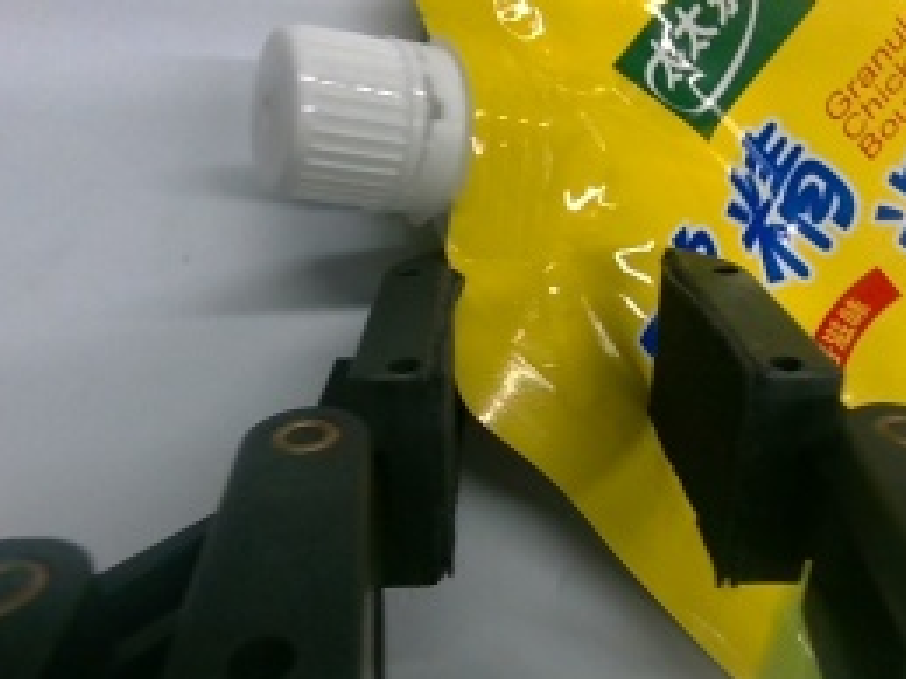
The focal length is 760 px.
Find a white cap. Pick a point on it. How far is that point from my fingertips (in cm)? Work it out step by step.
Where the fingertips would meet: pixel (544, 324), depth ~ 10.8 cm
White cap: pixel (358, 96), depth ~ 8.2 cm
Forward = object depth - fingertip depth = 8.2 - 10.8 = -2.6 cm
Right of the fingertips ~ -2.1 cm
Down from the fingertips ~ -2.4 cm
Total distance = sqrt(forward**2 + right**2 + down**2) = sqrt((-2.6)**2 + (-2.1)**2 + (-2.4)**2) = 4.1 cm
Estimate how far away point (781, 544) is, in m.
0.077
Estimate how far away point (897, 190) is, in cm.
11.8
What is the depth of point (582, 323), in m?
0.098
